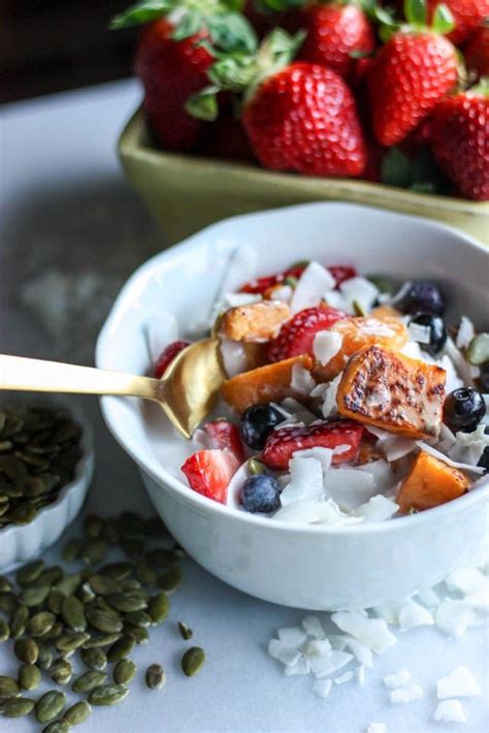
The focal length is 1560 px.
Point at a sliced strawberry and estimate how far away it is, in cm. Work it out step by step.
Location: (313, 440)
Edge pixels: (263, 449), (362, 435)
Size in pixels = √((362 − 263)² + (449 − 435)²) = 100 px
True size ≈ 2.5 cm
Depth = focal length × true size / size in pixels = 1560 × 2.5 / 100 = 39.0 cm
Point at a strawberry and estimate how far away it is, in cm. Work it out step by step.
Location: (291, 109)
Edge pixels: (221, 58), (363, 167)
Size in pixels = √((363 − 221)² + (167 − 58)²) = 179 px
True size ≈ 5.2 cm
Depth = focal length × true size / size in pixels = 1560 × 5.2 / 179 = 45.3 cm
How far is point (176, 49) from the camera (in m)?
0.47
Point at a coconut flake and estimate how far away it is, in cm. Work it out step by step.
Location: (365, 630)
Edge pixels: (333, 613), (394, 643)
Size in pixels = √((394 − 333)² + (643 − 613)²) = 68 px
True size ≈ 1.7 cm
Depth = focal length × true size / size in pixels = 1560 × 1.7 / 68 = 39.0 cm
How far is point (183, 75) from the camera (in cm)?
46.9
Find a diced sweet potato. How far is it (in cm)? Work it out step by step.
Location: (393, 392)
Edge pixels: (343, 376), (442, 409)
Size in pixels = √((442 − 343)² + (409 − 376)²) = 104 px
True size ≈ 2.5 cm
Depth = focal length × true size / size in pixels = 1560 × 2.5 / 104 = 37.5 cm
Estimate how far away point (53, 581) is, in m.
0.41
